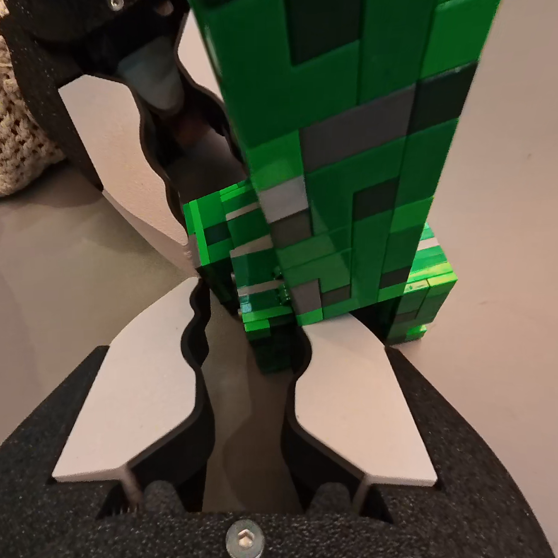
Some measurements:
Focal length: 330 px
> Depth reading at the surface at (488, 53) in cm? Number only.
21
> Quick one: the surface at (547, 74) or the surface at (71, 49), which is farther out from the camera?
surface at (547, 74)
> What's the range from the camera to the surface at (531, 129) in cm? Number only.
18
